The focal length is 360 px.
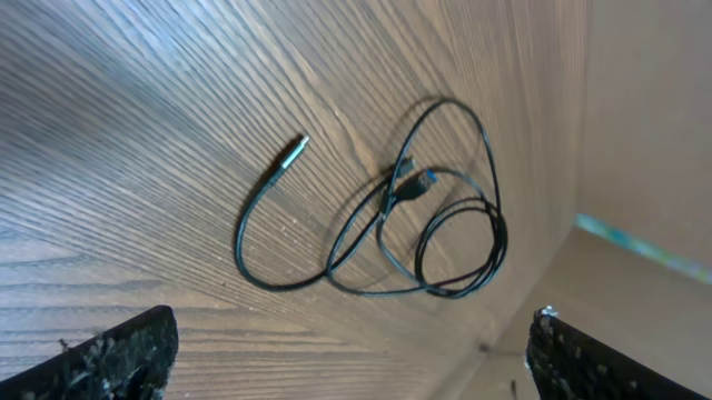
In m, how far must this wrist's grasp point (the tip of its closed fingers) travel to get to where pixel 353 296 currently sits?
0.30

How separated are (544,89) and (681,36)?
6.37 inches

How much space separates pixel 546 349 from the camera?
0.282 feet

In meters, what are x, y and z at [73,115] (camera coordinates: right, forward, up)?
(-0.128, 0.161, 0.039)

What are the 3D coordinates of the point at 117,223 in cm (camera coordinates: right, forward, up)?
(-13.0, 19.4, -1.2)

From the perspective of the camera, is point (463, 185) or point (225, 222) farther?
point (463, 185)

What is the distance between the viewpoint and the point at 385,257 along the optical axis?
39.5 cm

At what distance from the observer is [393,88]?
0.956 ft

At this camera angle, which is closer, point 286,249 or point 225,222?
point 225,222

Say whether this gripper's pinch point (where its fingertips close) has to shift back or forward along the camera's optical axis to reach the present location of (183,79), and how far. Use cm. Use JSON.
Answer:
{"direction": "forward", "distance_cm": 9.0}

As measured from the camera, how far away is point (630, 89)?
553mm

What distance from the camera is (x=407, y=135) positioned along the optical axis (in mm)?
331

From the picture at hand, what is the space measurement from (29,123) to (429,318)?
1.743ft

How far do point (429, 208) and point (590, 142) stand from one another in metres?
0.49

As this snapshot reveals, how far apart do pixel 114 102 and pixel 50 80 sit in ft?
0.08

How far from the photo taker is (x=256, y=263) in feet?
0.90

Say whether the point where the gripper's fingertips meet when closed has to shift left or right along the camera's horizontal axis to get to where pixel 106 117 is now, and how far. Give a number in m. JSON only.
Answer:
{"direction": "left", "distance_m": 0.118}

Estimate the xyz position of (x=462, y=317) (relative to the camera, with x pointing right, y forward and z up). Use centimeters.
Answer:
(19.6, 67.4, -21.8)

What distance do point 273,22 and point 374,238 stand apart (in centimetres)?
22.4

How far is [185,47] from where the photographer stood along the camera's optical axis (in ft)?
0.59

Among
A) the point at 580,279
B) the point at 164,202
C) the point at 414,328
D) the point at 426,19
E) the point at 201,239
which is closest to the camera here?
the point at 164,202

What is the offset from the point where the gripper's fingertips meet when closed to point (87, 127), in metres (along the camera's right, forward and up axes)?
(-0.125, 0.071, 0.068)

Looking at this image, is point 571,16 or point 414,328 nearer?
point 571,16

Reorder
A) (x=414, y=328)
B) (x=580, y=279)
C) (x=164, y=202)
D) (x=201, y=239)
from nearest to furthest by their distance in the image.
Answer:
(x=164, y=202) → (x=201, y=239) → (x=414, y=328) → (x=580, y=279)

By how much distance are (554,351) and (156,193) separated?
0.20 metres

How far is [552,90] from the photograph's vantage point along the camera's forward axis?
1.679 ft

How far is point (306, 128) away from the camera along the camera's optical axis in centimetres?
25.1
